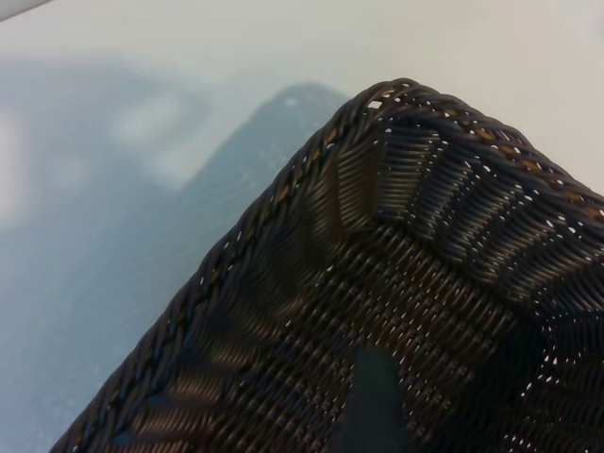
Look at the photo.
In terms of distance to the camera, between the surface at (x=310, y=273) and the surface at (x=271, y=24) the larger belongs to the surface at (x=271, y=24).
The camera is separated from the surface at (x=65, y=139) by 26 centimetres.
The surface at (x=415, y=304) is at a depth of 25 centimetres.
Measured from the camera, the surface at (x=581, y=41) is 29 centimetres away.
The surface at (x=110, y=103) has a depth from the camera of 27 centimetres.
